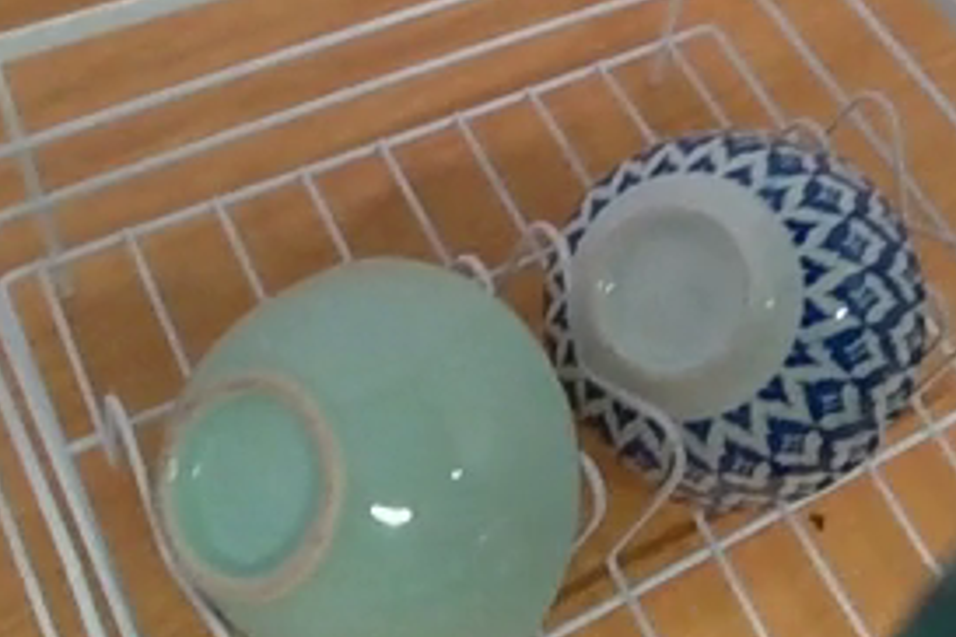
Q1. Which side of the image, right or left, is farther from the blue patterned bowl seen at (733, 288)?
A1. left

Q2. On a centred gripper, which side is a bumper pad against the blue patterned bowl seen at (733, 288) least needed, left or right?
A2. left

